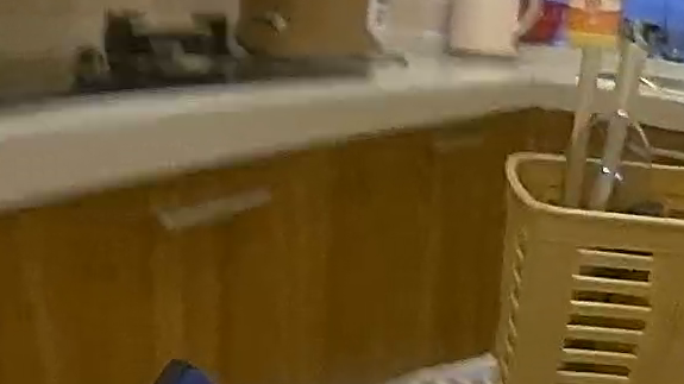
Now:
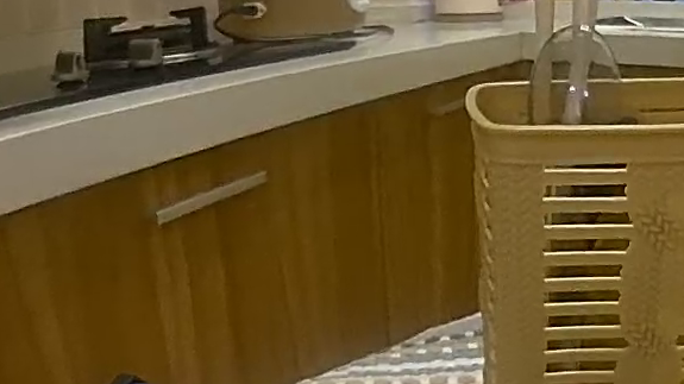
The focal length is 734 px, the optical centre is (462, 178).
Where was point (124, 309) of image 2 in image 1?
[119, 310]
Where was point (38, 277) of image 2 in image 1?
[41, 269]
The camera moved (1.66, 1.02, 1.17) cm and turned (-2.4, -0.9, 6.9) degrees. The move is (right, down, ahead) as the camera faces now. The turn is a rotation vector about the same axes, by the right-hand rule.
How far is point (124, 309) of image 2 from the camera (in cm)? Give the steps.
In image 1: (119, 310)
Lens distortion: too large to triangulate
Estimated depth ≈ 54.3 cm
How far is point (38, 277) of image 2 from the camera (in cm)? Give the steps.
In image 1: (41, 269)
Lens distortion: too large to triangulate
Estimated depth ≈ 46.3 cm
